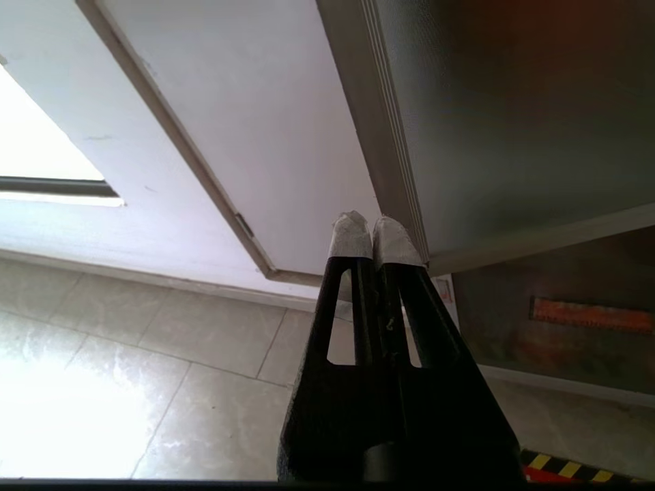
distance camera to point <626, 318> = 80.1 cm
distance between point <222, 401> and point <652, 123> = 150.8 cm
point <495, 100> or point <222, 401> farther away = point <222, 401>
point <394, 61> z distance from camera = 29.1 cm
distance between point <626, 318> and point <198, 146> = 104.8 cm
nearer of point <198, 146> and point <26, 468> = point <198, 146>
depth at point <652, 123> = 34.1 cm
